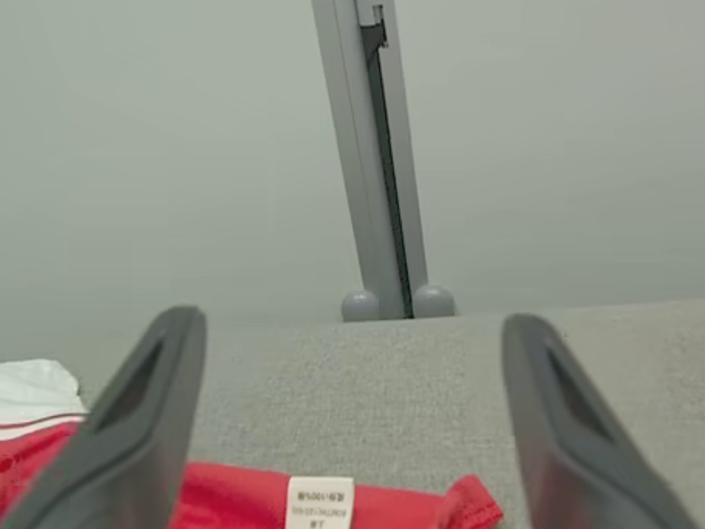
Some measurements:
### Tell me by how much the point at x=116, y=30 is farther from the camera than the point at x=370, y=453. Answer in cm. Leave out the unit.
34.6

### Any idea how far the point at x=320, y=115 is from the point at x=370, y=453? Answer in cm. Leave out the unit.
40.7

### Distance from the point at x=116, y=30 to the point at x=413, y=56? Answer in cm. Leave out the unit.
25.4

### how far is the point at x=252, y=522 from the point at x=534, y=430 in real life
Answer in cm. Leave out the unit.
18.8

### What's the camera's distance to the point at x=320, y=115? Answer in cm. Leave out the unit.
65.4

### Estimate depth: the point at x=413, y=56. Answer in cm. Leave out the unit.
62.1

